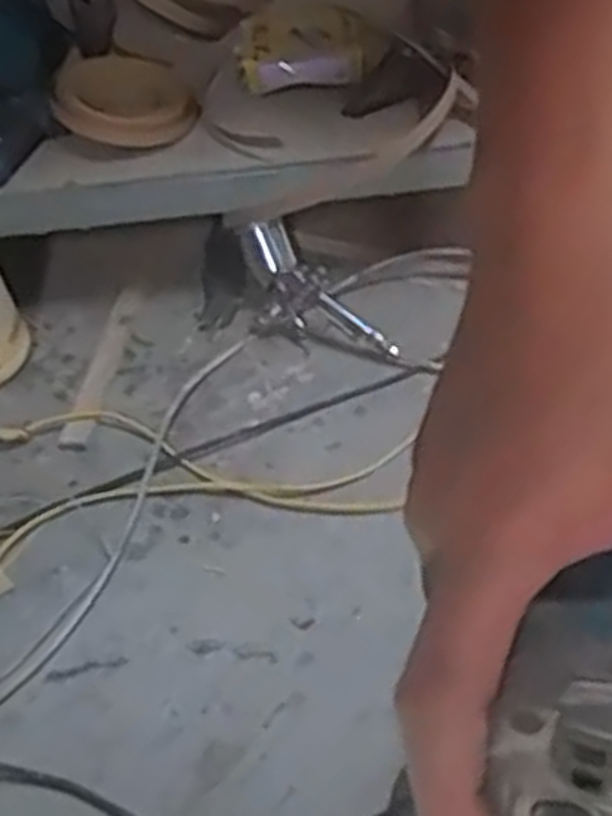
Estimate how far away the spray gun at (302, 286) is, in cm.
146.6
